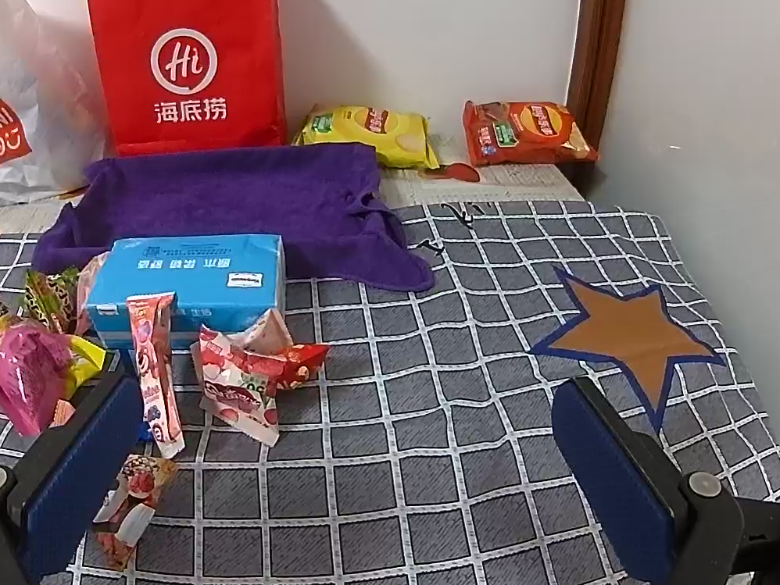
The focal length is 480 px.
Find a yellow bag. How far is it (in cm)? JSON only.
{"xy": [401, 137], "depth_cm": 62.5}
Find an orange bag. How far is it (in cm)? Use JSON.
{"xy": [501, 133], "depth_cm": 64.4}
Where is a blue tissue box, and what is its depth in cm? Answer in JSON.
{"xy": [223, 281], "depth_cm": 35.5}
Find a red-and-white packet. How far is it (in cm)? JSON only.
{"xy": [149, 313], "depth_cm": 32.4}
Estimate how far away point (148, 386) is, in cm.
29.6
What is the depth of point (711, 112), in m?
0.440
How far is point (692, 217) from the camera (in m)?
0.495
